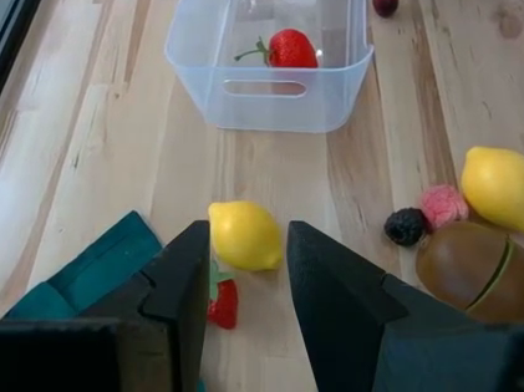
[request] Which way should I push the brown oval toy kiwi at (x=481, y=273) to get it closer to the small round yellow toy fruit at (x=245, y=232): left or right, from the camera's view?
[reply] left
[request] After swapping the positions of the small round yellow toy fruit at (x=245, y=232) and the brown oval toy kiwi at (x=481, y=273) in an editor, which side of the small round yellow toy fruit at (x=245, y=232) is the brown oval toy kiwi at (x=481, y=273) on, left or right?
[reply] left
